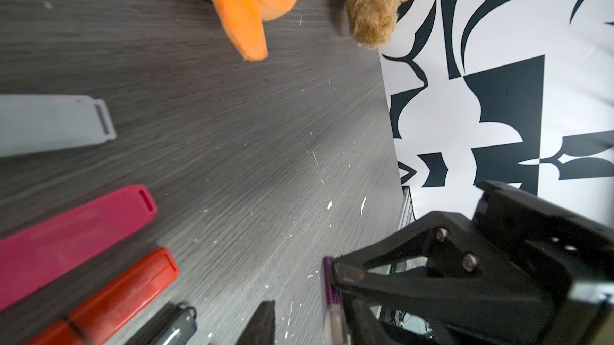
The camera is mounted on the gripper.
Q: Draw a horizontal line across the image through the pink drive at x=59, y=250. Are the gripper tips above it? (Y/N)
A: N
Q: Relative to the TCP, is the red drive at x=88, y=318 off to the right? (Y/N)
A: N
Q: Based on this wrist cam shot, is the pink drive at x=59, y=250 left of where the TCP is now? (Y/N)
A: Y
